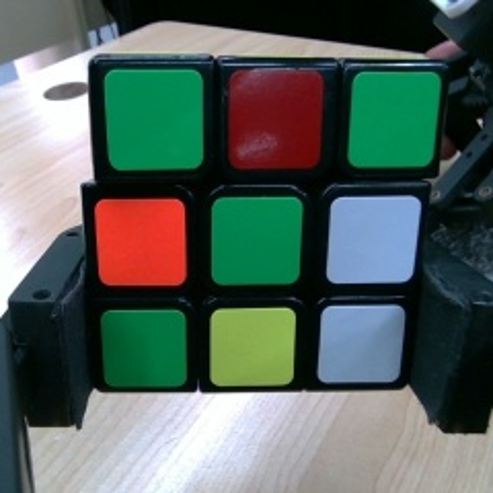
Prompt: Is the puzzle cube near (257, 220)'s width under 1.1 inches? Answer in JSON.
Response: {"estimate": false}

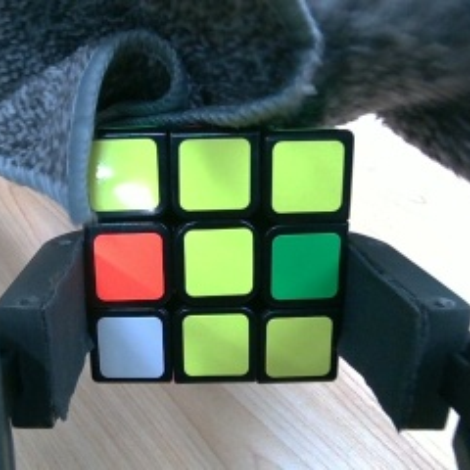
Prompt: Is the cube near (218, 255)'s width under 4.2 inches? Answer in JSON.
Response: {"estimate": true}

